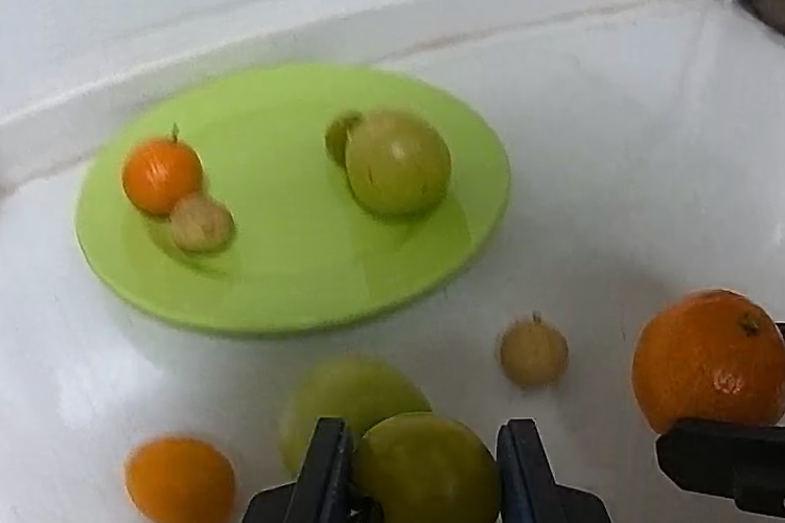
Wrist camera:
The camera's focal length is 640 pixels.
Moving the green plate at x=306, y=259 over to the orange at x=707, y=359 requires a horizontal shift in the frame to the right.
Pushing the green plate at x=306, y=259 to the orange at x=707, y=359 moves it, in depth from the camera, closer
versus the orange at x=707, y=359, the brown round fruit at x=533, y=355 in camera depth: farther
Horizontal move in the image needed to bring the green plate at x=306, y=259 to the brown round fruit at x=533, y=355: right.
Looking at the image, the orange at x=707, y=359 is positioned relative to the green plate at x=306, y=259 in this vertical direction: down.
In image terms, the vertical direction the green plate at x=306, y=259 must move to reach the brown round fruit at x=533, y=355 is down.
